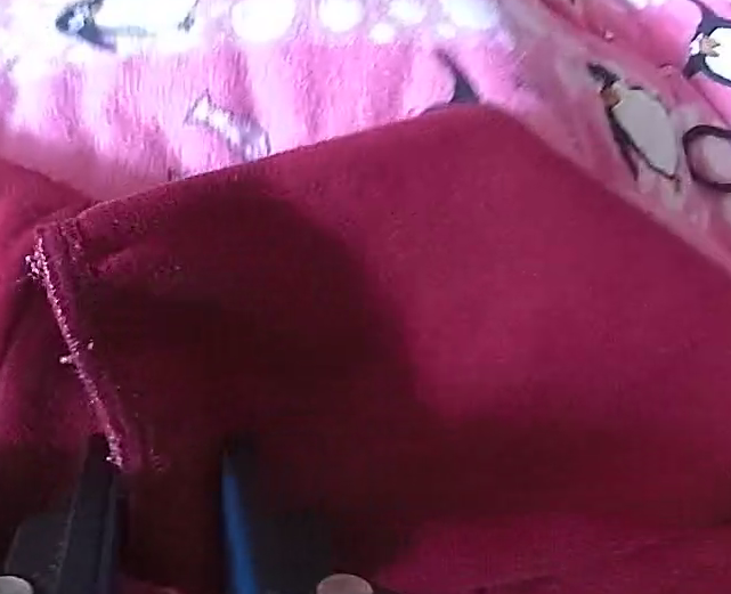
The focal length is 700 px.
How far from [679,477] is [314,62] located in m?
0.135

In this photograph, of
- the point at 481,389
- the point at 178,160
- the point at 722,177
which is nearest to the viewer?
the point at 481,389

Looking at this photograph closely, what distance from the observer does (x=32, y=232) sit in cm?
13.9

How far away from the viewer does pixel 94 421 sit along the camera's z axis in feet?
0.400

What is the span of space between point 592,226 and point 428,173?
3.7 cm

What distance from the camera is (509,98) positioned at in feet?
0.584

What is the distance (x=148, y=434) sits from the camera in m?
0.109

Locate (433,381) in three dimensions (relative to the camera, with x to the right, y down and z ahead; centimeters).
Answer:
(1.3, 1.5, 13.1)

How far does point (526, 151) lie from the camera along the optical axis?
150 mm

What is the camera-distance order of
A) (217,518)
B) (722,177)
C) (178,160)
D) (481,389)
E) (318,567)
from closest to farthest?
1. (318,567)
2. (217,518)
3. (481,389)
4. (178,160)
5. (722,177)

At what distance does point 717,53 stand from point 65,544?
31.5cm

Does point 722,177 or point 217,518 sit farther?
point 722,177

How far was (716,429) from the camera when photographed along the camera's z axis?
13.1 centimetres

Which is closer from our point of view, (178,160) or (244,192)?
(244,192)

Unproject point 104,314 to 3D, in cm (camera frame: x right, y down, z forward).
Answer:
(-4.5, 0.3, 11.6)

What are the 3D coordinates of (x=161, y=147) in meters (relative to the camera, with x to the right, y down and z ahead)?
(-0.052, -0.039, 0.173)

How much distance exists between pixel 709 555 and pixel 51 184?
0.551 feet

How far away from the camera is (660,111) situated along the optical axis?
251mm

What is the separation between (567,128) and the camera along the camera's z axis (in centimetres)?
18.4

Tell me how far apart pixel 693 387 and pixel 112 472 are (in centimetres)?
11.1

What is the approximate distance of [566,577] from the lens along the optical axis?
0.126 meters

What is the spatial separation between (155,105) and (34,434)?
98 millimetres

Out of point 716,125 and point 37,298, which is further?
point 716,125
